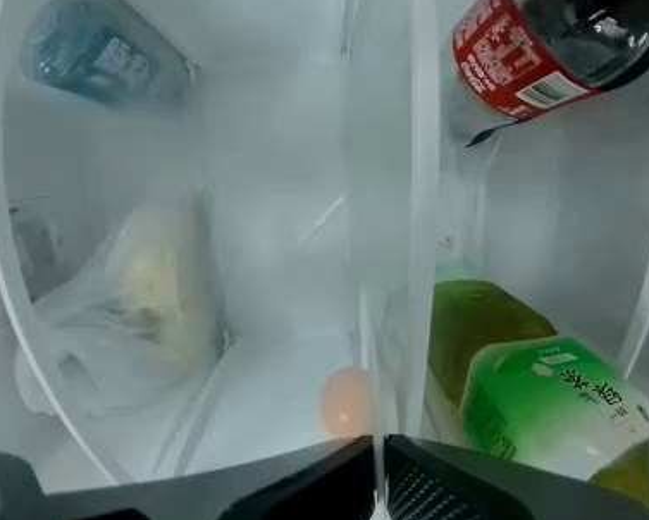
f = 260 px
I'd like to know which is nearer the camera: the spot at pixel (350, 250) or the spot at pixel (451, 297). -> spot at pixel (451, 297)
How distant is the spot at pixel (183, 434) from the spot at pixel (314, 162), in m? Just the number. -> 0.348
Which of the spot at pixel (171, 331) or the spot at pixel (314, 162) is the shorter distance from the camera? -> spot at pixel (171, 331)
